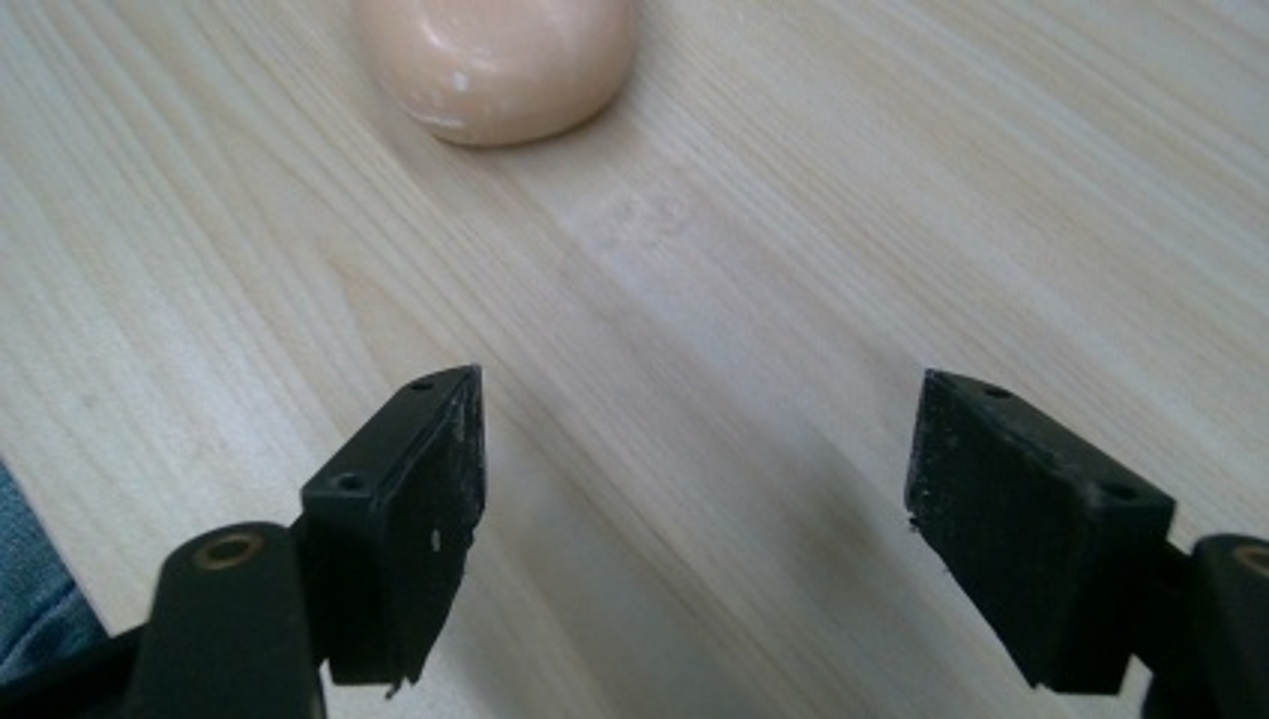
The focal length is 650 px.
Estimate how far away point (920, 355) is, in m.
0.127
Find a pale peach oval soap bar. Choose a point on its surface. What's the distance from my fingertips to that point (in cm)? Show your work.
Where the fingertips would meet: at (684, 397), depth ≈ 11.2 cm
Pale peach oval soap bar: at (501, 67), depth ≈ 12.0 cm
Ahead = object depth - fingertip depth = 12.0 - 11.2 = 0.8 cm
Right of the fingertips ≈ -3.3 cm
Down from the fingertips ≈ -6.1 cm
Distance = √(ahead² + right² + down²) = √(0.8² + (-3.3)² + (-6.1)²) = 7.0 cm
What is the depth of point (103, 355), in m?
0.125
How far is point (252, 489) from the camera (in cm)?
11.8
